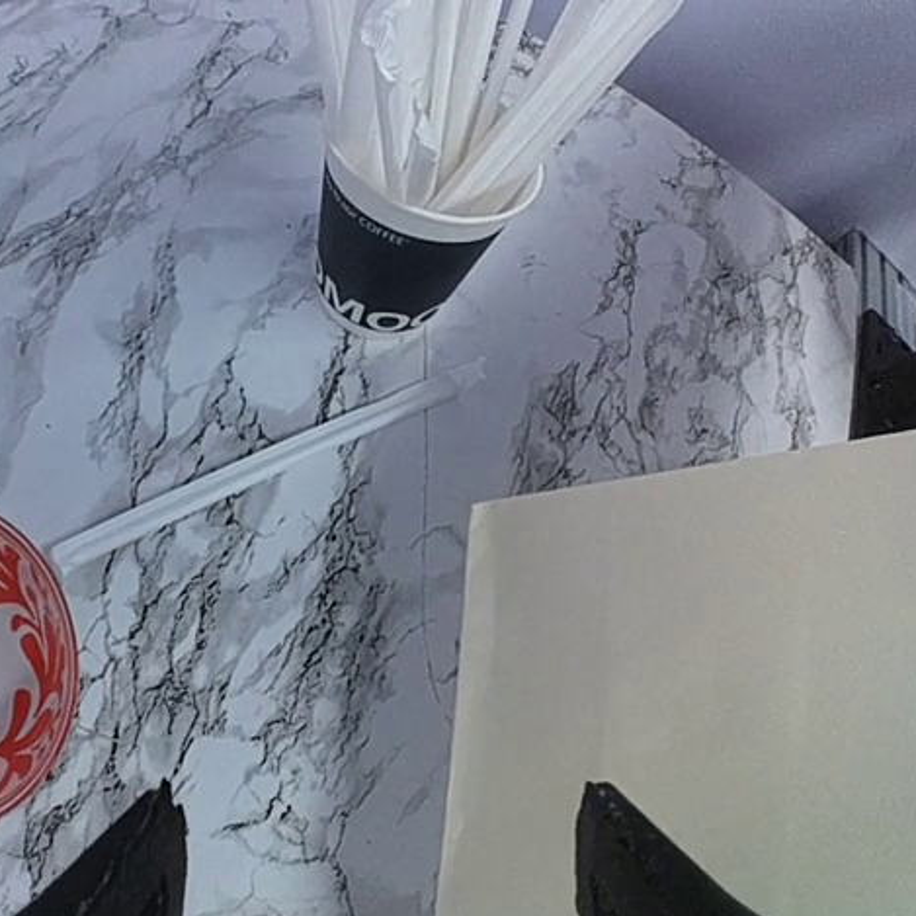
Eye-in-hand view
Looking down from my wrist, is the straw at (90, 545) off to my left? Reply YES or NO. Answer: YES
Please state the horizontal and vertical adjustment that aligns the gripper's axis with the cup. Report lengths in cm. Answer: right by 0.5 cm; up by 6.1 cm
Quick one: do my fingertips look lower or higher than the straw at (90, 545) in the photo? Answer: lower
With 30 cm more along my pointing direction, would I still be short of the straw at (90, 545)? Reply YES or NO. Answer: NO
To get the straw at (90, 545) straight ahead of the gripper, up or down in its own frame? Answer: down
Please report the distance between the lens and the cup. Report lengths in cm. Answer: 25.3 cm
